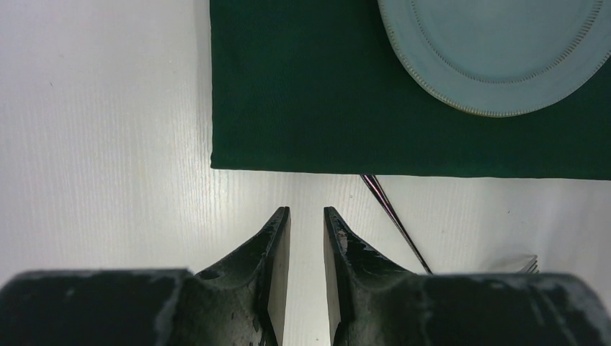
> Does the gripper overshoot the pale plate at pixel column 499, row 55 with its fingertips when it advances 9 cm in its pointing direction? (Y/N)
N
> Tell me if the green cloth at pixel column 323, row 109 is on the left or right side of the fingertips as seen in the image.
right
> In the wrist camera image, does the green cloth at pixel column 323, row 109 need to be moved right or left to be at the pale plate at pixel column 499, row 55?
right
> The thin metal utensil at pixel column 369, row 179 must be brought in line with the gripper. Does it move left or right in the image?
left
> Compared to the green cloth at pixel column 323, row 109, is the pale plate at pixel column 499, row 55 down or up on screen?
up
